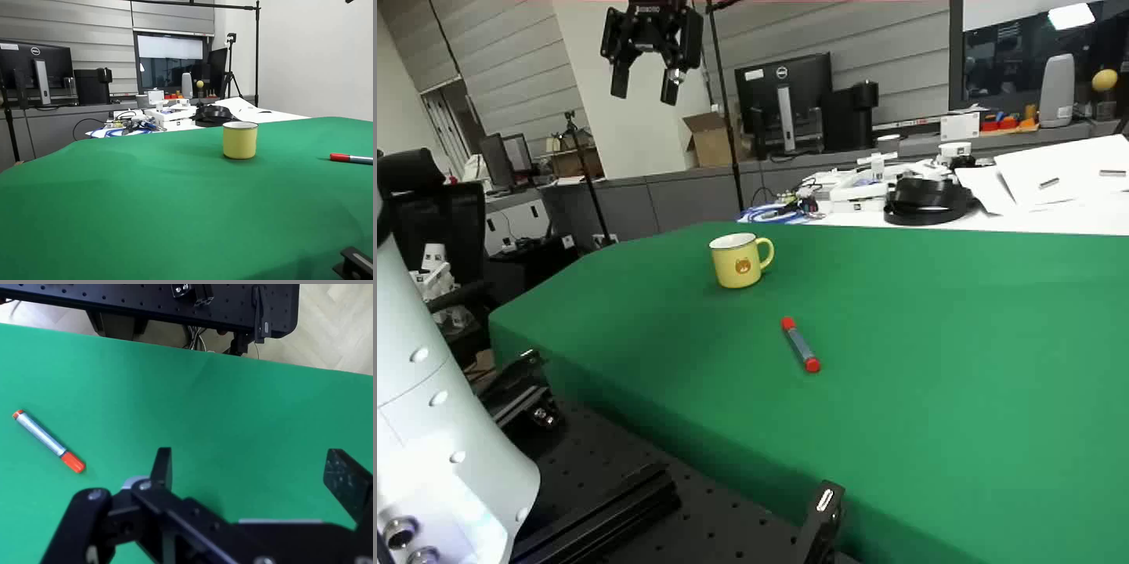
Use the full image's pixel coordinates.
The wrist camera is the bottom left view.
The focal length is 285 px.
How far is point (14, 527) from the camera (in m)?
0.437
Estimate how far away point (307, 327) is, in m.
1.560
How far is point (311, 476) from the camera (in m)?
0.569
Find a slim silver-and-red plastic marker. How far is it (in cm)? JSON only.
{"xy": [46, 438], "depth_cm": 43.3}
